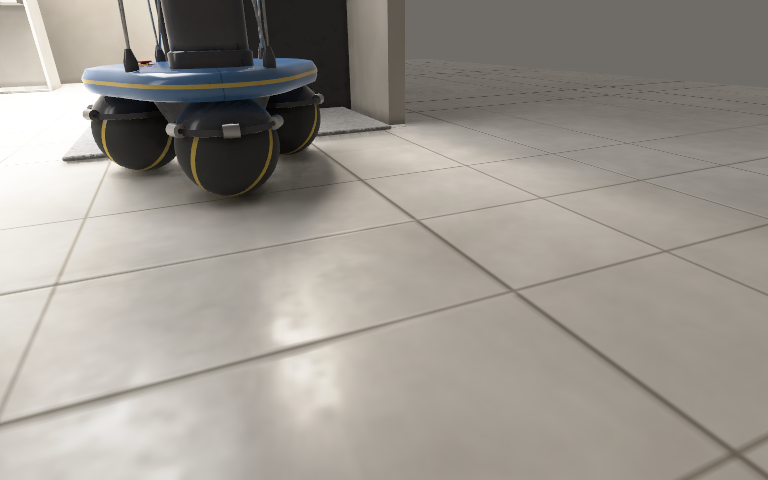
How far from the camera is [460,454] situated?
40.1 centimetres

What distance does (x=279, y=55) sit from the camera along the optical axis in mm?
1988

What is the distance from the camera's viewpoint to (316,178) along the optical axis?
3.855 feet

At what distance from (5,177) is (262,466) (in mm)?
1281

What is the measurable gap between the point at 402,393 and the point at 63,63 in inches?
174.09

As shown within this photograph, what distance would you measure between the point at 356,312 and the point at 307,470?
241 mm

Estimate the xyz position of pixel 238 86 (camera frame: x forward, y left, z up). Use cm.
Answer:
(91.8, 28.7, 30.3)

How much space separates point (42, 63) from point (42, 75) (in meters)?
0.346

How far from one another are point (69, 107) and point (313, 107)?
6.167ft

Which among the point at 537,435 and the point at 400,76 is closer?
the point at 537,435

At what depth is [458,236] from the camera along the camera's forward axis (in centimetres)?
82.8

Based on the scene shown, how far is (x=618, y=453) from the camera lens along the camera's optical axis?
399 millimetres

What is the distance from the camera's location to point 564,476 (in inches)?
14.95

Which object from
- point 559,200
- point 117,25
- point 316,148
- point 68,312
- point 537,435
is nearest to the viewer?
point 537,435

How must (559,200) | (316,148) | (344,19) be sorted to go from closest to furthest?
1. (559,200)
2. (316,148)
3. (344,19)

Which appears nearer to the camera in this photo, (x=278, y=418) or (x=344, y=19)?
(x=278, y=418)

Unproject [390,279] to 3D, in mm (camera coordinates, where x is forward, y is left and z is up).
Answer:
(688, -10, -58)

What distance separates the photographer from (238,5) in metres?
0.987

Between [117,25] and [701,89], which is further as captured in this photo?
[117,25]

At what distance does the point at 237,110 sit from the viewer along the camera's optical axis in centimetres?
94.0

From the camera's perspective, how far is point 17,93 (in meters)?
3.147

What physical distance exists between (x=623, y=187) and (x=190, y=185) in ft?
3.360

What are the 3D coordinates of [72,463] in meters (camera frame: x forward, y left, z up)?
(0.400, 0.267, -0.192)
